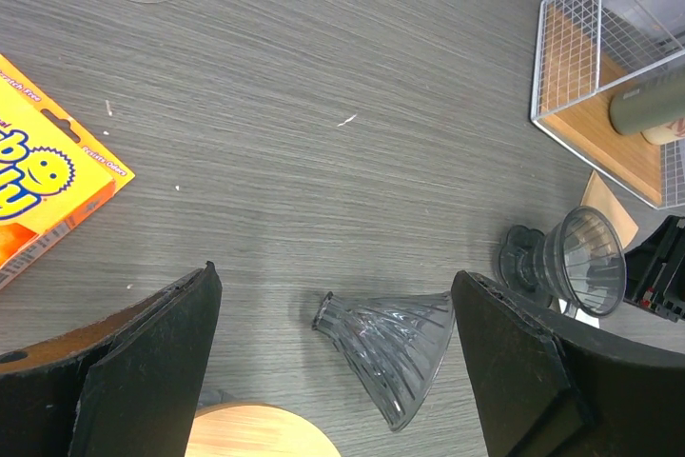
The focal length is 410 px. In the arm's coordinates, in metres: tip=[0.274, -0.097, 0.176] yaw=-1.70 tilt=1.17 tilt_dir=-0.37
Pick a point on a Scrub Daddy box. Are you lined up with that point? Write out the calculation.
Scrub Daddy box: pixel (31, 178)
Going straight down, the gripper lands at: (224, 303)
Offset right in the picture ≈ -0.113 m
Offset up in the picture ≈ 0.058 m
Picture right, in the arm's axes = (cos(yaw), sin(yaw)) = (cos(-1.70), sin(-1.70)) = (-0.129, -0.992)
Picture up, in the arm's axes = (-sin(yaw), cos(yaw)) = (0.992, -0.129)
Move = offset right × picture right + offset up × picture up = -0.113 × (-0.129, -0.992) + 0.058 × (0.992, -0.129) = (0.072, 0.105) m
Goal = tip + move = (0.274, -0.097) + (0.072, 0.105) = (0.346, 0.008) m
Distance to move = √(0.072² + 0.105²) = 0.127 m
Lined up (within 0.02 m)? 0.127 ≥ 0.02, so no
